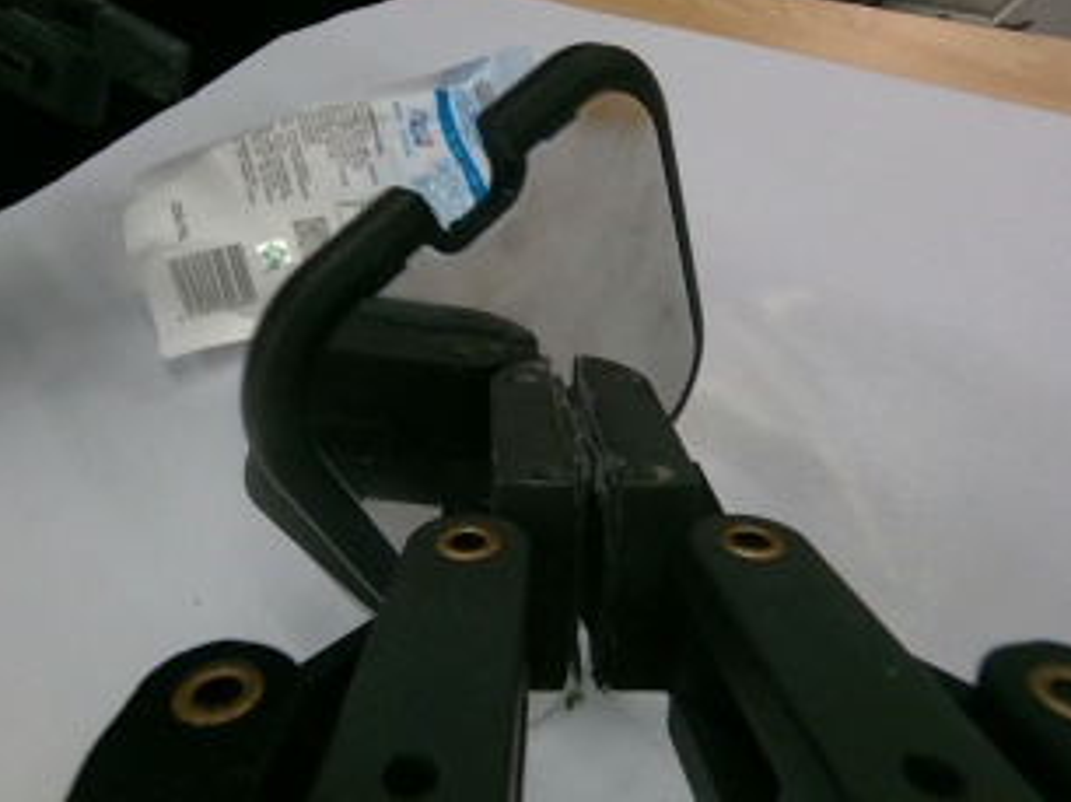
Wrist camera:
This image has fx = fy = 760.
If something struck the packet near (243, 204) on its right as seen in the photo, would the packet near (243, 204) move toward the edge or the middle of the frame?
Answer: the edge
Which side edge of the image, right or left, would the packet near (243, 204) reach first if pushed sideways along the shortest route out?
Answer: left
